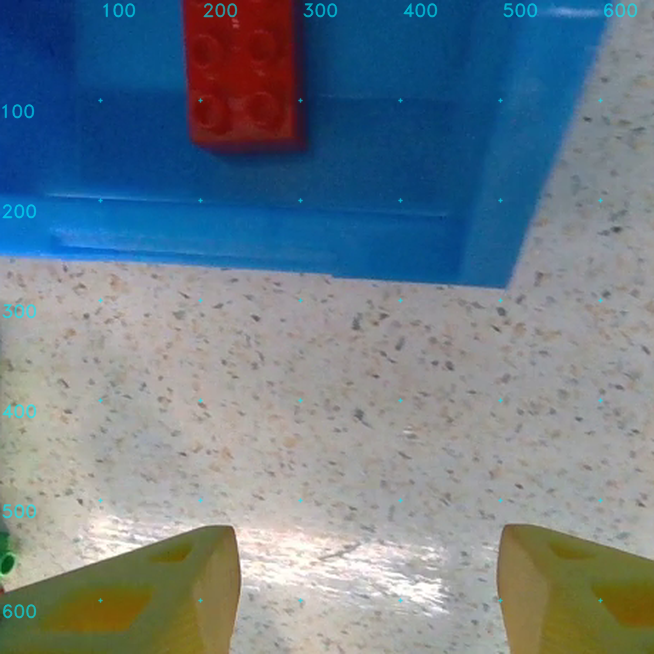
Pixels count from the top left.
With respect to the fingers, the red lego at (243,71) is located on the left.
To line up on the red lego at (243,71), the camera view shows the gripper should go up.
